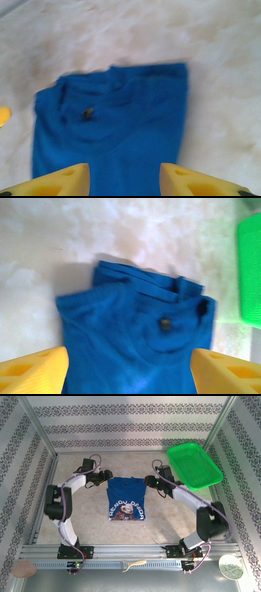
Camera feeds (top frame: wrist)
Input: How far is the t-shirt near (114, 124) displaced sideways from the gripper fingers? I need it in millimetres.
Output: Something like 12 mm to the left.
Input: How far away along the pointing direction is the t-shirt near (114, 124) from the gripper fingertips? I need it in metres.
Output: Roughly 0.126 m.
